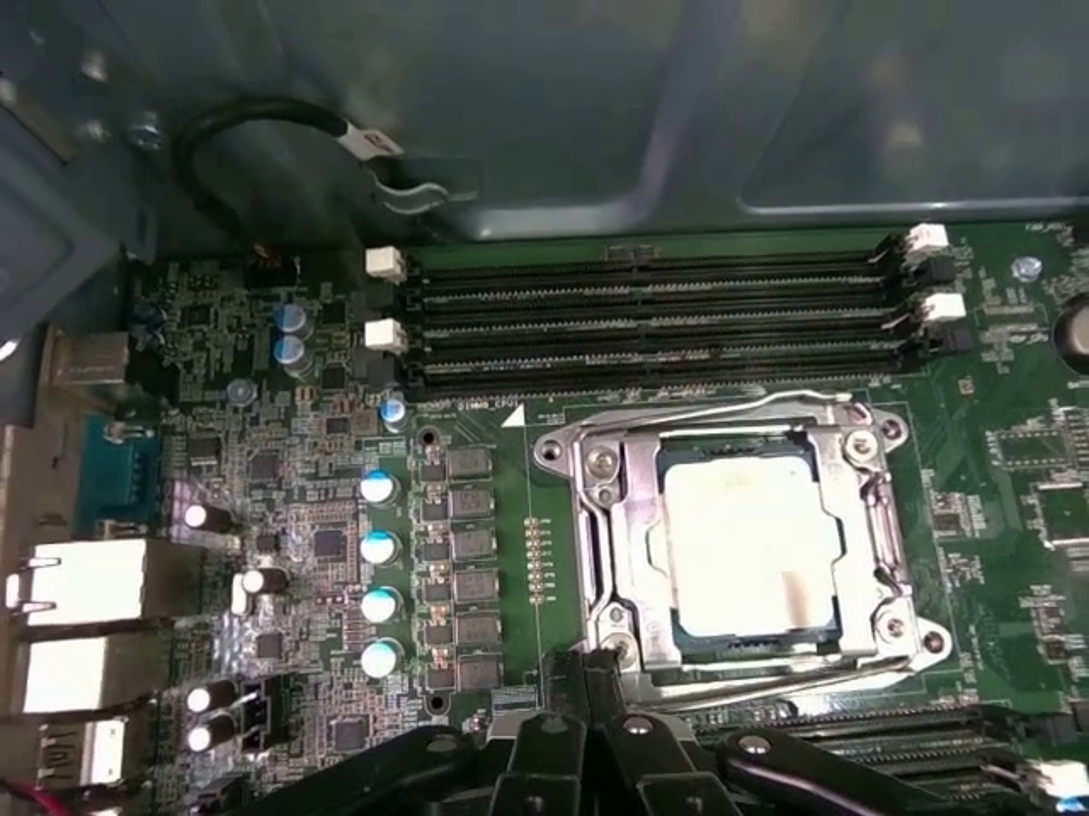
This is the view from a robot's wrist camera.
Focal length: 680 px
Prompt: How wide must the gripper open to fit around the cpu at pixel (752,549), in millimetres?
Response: 49 mm

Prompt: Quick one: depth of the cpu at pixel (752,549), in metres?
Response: 0.169 m

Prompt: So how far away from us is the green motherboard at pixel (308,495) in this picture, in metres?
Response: 0.177 m

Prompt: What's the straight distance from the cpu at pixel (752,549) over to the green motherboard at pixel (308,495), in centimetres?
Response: 11.5 cm

